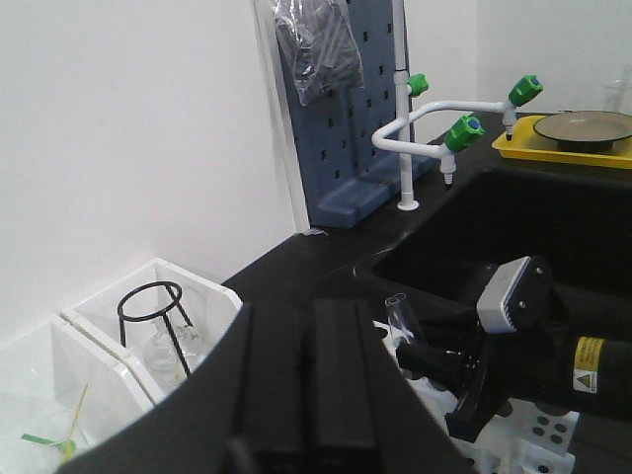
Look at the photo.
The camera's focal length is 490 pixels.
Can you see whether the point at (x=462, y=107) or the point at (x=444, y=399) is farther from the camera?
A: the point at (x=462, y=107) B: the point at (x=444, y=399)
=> A
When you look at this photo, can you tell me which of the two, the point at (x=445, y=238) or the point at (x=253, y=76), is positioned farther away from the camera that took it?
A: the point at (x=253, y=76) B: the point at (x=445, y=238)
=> B
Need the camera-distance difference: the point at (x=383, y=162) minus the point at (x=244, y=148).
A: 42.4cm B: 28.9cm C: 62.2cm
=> B
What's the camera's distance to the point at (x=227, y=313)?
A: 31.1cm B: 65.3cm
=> B
